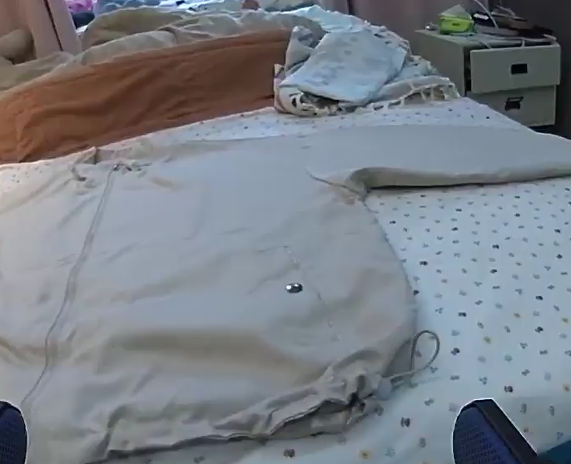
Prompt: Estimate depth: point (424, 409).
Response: 34.7 centimetres.

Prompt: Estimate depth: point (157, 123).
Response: 109.7 centimetres.

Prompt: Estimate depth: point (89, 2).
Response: 221.2 centimetres.

